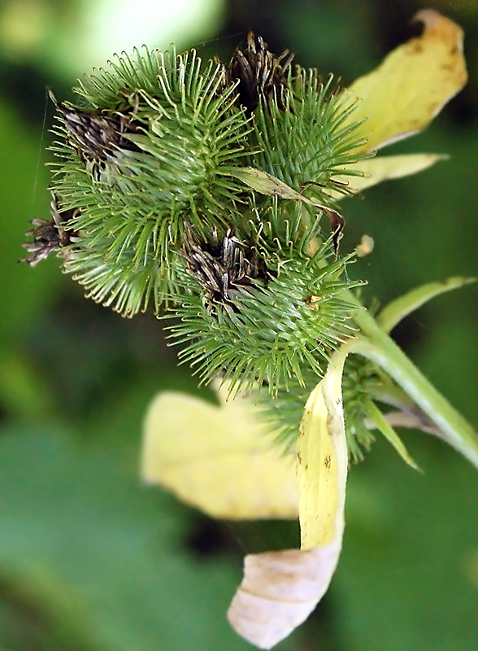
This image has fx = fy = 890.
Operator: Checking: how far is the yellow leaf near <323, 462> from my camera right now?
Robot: The camera is 4.7 in from the yellow leaf near <323, 462>.
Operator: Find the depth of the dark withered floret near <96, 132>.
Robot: 4.5 in or so.
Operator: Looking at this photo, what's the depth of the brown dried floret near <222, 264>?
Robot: It's 4.6 in away.
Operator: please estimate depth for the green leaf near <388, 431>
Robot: 5.3 in.
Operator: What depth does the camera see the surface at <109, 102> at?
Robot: Looks like 4.7 in.
